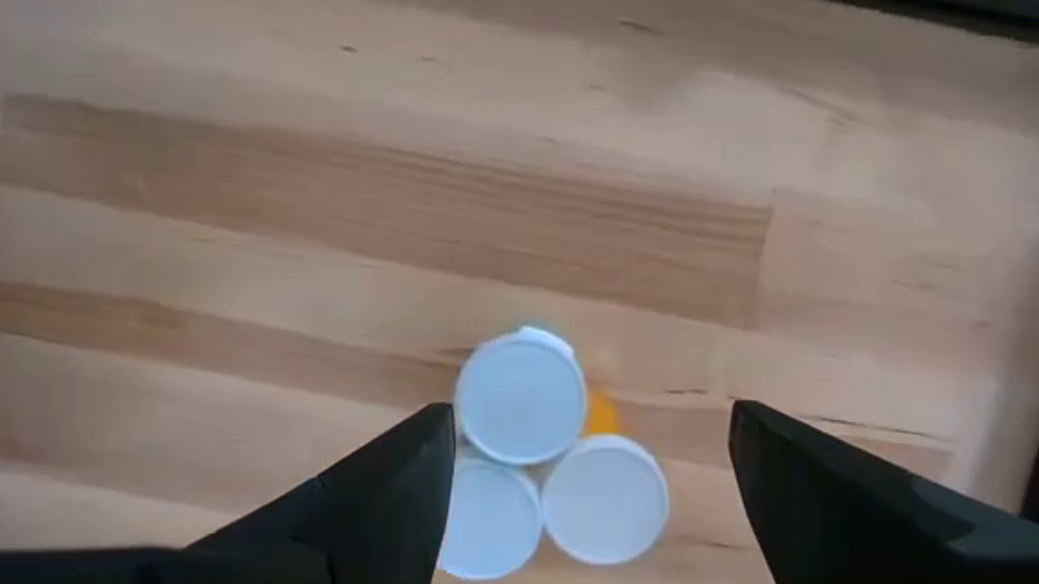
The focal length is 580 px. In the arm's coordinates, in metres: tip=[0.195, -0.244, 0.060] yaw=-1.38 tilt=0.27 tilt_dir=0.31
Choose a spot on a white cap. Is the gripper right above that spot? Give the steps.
White cap: pixel (602, 492)
Where the gripper would land: (597, 413)
Error right in the image ~ 0.001 m
Error up in the image ~ -0.017 m
Image right, in the arm's axes = (cos(yaw), sin(yaw)) = (cos(-1.38), sin(-1.38)) = (0.190, -0.982)
Image up, in the arm's axes = (-sin(yaw), cos(yaw)) = (0.982, 0.190)
Move = error right * image right + error up * image up = 0.001 * (0.190, -0.982) + (-0.017) * (0.982, 0.190) = (-0.017, -0.004) m
New position = tip + move = (0.195, -0.244) + (-0.017, -0.004) = (0.178, -0.248) m
Length of the move = sqrt((-0.017)**2 + (-0.004)**2) = 0.017 m
Lined up (within 0.02 m)? 0.017 < 0.02, so yes
